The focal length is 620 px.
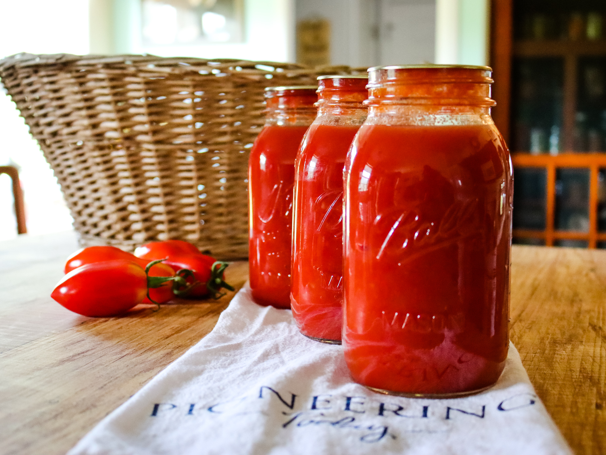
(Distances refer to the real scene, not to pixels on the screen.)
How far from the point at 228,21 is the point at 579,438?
4.26 m

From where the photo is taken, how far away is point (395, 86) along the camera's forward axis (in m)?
0.50

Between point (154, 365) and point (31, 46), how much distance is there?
4.18 metres

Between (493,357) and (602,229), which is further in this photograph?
(602,229)

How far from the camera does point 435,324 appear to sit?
19.6 inches

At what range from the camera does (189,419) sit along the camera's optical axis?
458 mm

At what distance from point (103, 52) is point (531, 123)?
3095mm

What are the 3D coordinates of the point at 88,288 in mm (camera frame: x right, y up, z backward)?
(-263, -75, -755)

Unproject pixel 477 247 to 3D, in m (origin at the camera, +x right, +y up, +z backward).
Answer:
(0.14, -0.02, -0.50)

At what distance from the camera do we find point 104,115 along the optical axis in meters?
0.99

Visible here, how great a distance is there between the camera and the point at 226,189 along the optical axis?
1049mm

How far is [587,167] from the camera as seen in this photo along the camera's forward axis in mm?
3245

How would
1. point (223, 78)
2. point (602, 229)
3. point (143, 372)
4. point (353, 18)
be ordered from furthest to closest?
1. point (353, 18)
2. point (602, 229)
3. point (223, 78)
4. point (143, 372)

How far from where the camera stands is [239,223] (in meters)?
1.10

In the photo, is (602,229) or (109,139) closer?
(109,139)

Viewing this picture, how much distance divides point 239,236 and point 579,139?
2820 millimetres

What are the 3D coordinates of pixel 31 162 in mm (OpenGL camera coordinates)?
(-1998, 479, -4531)

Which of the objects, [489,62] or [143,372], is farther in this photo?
[489,62]

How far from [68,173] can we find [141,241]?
19 cm

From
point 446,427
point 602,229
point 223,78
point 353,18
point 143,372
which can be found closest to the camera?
point 446,427

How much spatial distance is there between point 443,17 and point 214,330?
11.4 feet

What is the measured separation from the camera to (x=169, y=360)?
61cm

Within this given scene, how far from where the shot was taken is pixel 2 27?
395cm
